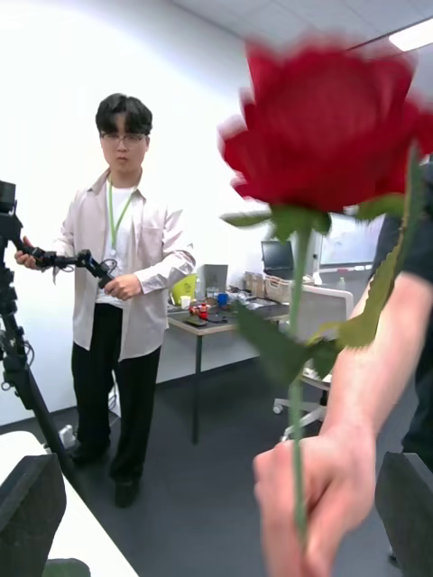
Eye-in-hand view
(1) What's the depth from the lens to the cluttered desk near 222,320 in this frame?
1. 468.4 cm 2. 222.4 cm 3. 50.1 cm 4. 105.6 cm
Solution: 2
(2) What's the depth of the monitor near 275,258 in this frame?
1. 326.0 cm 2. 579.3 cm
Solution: 1
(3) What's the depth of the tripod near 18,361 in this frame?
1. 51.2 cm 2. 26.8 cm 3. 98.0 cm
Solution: 3
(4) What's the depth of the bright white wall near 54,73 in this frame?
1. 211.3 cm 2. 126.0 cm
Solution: 1
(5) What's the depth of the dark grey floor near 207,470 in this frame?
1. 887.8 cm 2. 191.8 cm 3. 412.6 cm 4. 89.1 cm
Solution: 2
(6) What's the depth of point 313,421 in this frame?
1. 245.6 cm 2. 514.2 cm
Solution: 1
